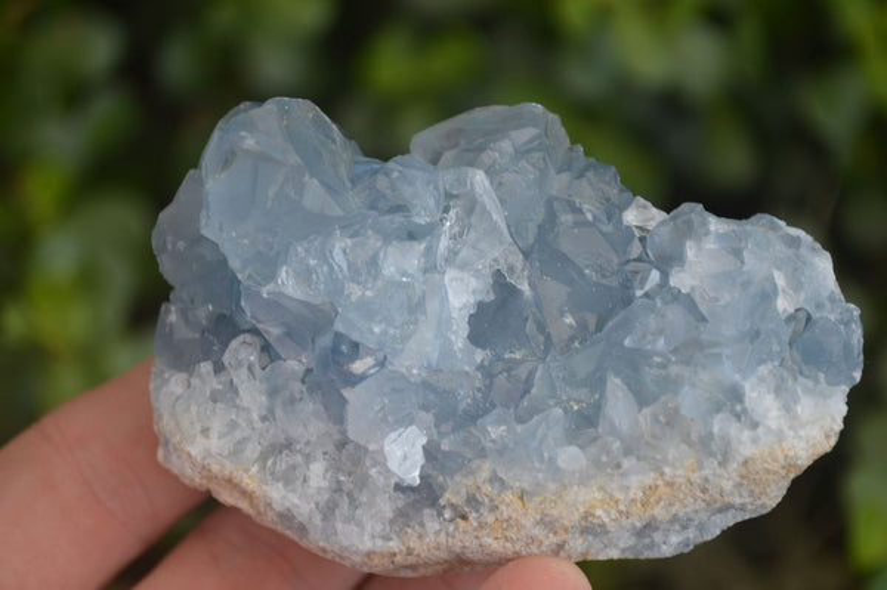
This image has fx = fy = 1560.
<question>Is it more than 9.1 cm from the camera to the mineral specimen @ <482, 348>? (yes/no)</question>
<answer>yes</answer>
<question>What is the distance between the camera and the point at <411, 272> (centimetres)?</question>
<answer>22</answer>
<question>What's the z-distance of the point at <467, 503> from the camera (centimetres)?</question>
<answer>22</answer>
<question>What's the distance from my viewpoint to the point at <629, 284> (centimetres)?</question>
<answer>22</answer>
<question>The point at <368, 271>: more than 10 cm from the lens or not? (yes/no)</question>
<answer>yes</answer>
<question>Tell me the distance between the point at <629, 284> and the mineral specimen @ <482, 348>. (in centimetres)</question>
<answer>2</answer>
